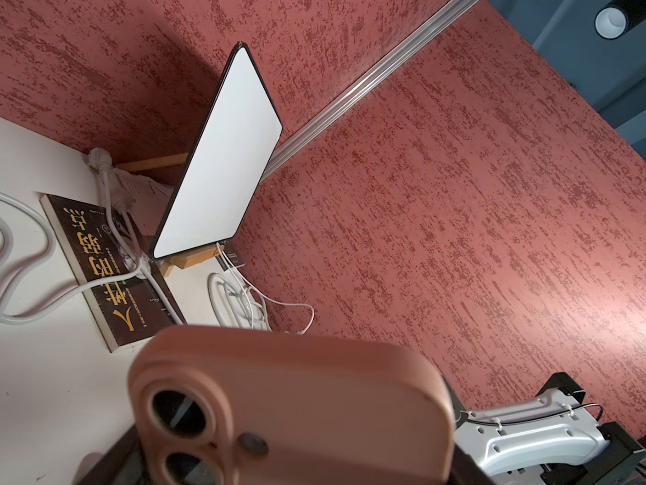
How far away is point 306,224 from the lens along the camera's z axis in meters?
0.889

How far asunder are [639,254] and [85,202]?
1.108 metres

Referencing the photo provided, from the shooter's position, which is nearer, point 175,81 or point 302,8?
point 175,81

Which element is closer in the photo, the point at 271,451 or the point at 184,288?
the point at 271,451

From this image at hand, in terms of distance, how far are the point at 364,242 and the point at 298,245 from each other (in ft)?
0.600

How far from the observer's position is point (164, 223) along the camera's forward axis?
1.253ft

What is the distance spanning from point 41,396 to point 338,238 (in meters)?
0.710

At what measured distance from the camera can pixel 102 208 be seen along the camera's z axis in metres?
0.430

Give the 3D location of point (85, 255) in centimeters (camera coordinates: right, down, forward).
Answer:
(-29.6, 1.5, 34.8)

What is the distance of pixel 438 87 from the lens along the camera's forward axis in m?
0.875

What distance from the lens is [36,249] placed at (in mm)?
304

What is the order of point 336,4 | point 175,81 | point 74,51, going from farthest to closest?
point 336,4 → point 175,81 → point 74,51

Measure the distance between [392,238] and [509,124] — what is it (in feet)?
1.256

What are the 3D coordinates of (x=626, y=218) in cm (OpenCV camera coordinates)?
(67.1, -4.8, 79.0)

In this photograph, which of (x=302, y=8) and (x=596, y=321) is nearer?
(x=302, y=8)

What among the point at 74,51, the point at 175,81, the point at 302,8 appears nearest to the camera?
the point at 74,51

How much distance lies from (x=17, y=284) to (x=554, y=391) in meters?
0.609

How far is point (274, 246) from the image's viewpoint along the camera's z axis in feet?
2.946

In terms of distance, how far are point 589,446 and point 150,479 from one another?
1.542ft

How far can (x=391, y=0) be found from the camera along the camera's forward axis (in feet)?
2.271

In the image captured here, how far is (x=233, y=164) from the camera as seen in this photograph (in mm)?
530

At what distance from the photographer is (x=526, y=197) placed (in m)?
0.822

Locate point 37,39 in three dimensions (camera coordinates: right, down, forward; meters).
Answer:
(-0.340, -0.227, 0.330)
